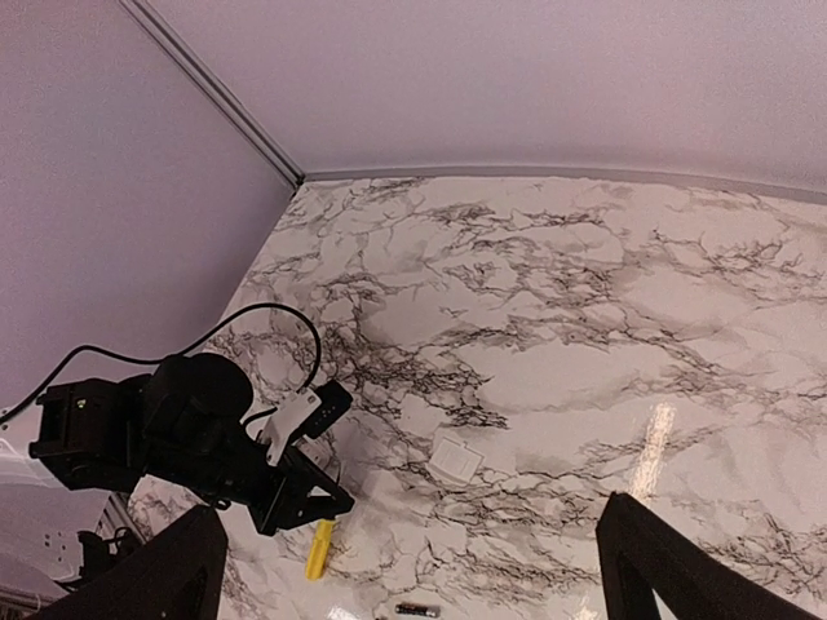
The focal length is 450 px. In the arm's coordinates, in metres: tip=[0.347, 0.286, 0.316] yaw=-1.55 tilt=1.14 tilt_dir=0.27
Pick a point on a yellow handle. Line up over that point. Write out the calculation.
Yellow handle: at (314, 568)
Spot straight below the gripper: (576, 554)
Error right in the picture ≈ -0.259 m
Error up in the picture ≈ -0.003 m
Picture right, in the arm's axes = (cos(yaw), sin(yaw)) = (cos(-1.55), sin(-1.55)) = (0.021, -1.000)
Picture up, in the arm's axes = (-sin(yaw), cos(yaw)) = (1.000, 0.021)
Move = error right · picture right + error up · picture up = -0.259 · (0.021, -1.000) + (-0.003) · (1.000, 0.021) = (-0.008, 0.259) m
New position = tip + move = (0.347, 0.286) + (-0.008, 0.259) = (0.339, 0.545) m
Length of the move = √((-0.008)² + 0.259²) = 0.259 m
Lined up before moving (within 0.02 m)? 0.259 ≥ 0.02, so no
